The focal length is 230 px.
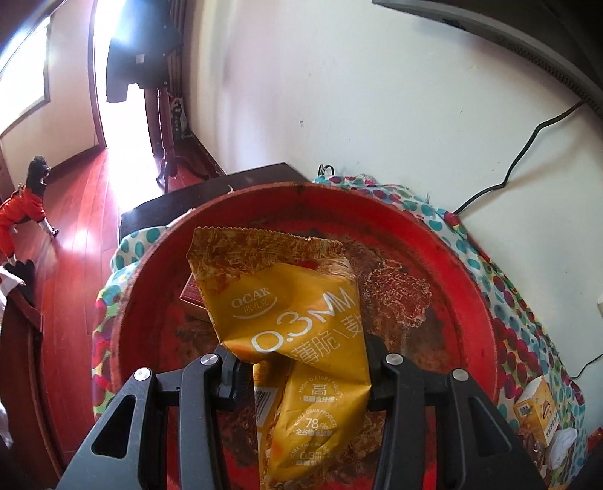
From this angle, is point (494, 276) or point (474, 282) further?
point (494, 276)

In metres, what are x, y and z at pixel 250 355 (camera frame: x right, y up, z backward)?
(-0.018, -0.036, -0.077)

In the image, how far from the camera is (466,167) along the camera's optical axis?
27.3 cm

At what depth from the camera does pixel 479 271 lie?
0.860 ft

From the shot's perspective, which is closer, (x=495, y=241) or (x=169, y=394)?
(x=169, y=394)

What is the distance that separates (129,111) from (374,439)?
2568mm

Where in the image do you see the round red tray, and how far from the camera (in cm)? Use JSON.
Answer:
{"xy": [470, 294], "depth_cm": 19.5}

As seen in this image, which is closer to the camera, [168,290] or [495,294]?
[168,290]

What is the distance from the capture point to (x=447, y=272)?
0.223 m

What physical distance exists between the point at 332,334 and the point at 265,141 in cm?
80.5

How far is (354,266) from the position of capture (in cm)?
23.7

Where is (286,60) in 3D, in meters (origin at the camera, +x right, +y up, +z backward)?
(-0.042, 0.556, -0.486)

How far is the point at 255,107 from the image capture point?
2.347ft

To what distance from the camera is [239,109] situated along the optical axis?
2.685 feet

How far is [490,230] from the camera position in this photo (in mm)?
274

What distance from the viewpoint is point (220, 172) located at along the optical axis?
4.269 feet

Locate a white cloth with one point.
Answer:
(561, 443)

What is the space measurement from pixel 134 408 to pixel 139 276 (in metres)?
0.131

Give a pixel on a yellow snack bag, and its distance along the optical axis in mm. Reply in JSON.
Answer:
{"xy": [297, 332], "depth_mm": 82}

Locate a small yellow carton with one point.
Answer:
(534, 408)

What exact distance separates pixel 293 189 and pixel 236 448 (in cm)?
24.9
